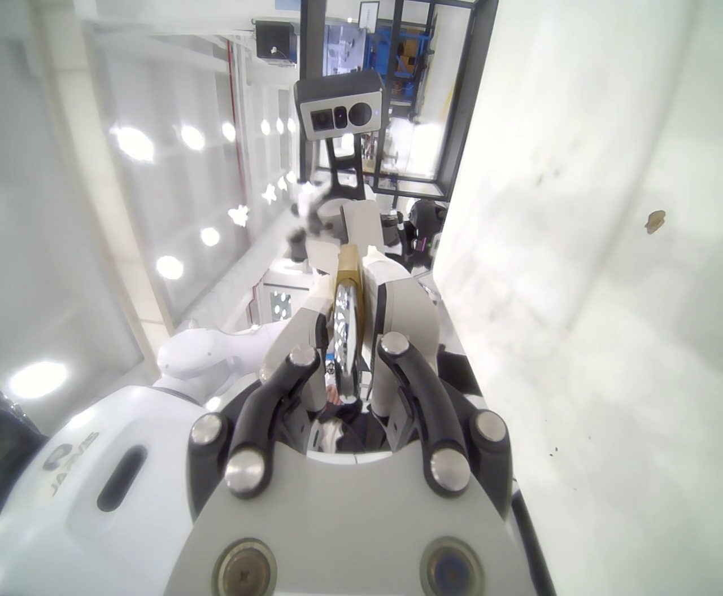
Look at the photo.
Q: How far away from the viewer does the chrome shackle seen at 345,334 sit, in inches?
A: 5 inches
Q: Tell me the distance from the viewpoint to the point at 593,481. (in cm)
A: 17 centimetres
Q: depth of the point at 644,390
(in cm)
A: 14 centimetres
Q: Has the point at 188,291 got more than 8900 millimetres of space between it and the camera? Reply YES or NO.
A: NO
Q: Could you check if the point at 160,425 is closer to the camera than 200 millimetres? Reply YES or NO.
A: NO
